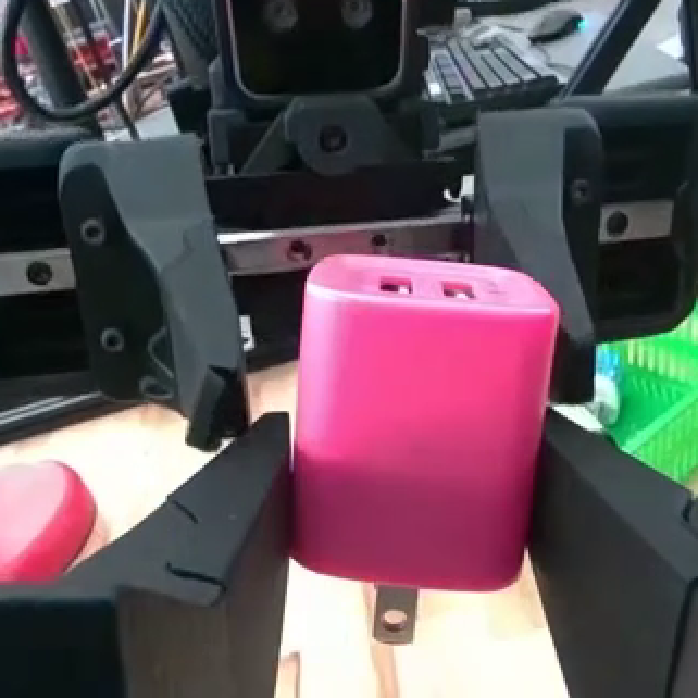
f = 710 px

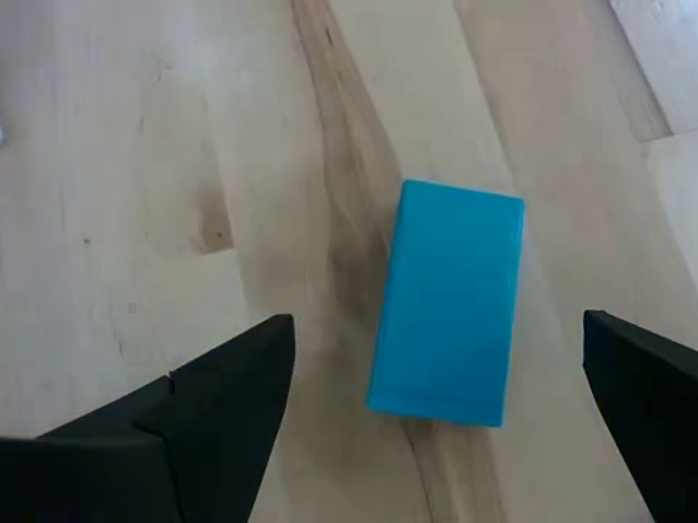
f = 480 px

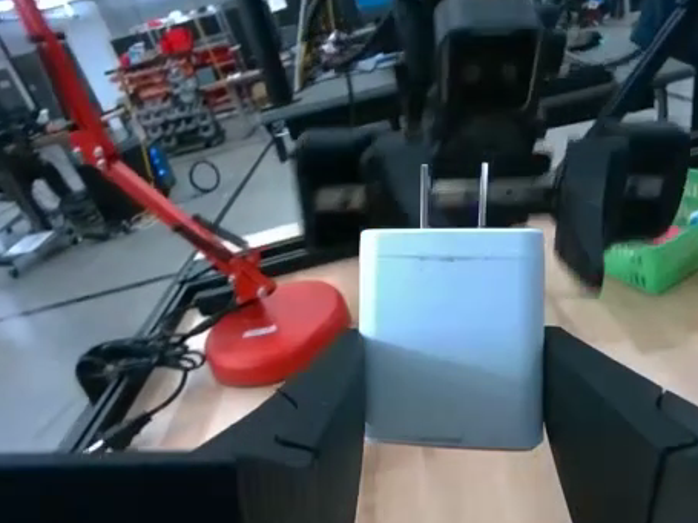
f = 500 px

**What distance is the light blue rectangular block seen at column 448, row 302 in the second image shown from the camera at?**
0.130 meters

